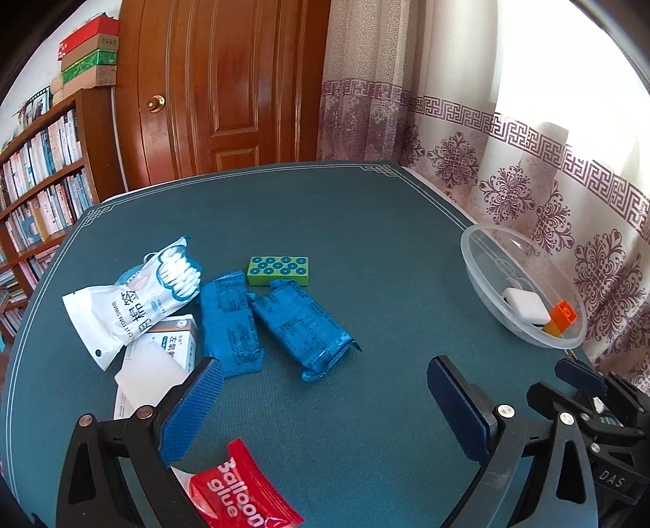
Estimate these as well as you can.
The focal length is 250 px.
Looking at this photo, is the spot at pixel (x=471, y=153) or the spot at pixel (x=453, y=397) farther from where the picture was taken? the spot at pixel (x=471, y=153)
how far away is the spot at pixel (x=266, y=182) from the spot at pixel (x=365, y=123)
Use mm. 320 millimeters
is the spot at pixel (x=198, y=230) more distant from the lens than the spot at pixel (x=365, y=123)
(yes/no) no
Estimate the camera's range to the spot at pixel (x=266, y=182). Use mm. 425 millimeters
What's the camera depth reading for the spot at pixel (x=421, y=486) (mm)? 124 millimeters
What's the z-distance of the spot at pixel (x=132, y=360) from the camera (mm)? 124 millimeters
